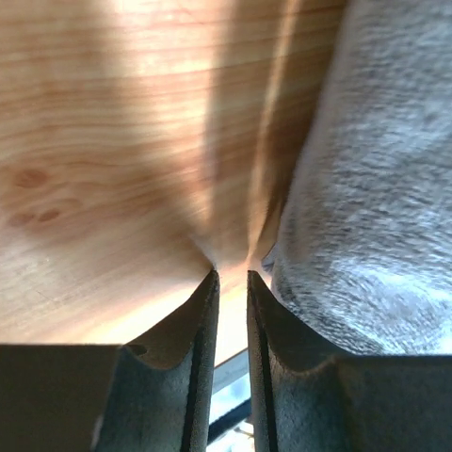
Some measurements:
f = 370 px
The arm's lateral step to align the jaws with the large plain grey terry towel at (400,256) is 47 mm to the right.
